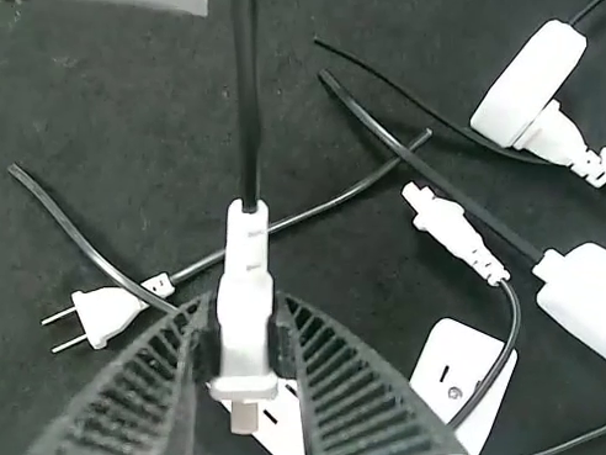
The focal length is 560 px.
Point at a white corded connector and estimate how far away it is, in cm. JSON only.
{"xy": [440, 218], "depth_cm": 21.8}
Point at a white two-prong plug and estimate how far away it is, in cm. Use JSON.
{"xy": [106, 311], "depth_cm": 22.7}
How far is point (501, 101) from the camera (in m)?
0.23
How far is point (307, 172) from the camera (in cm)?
24.8
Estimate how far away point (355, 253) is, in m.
0.23
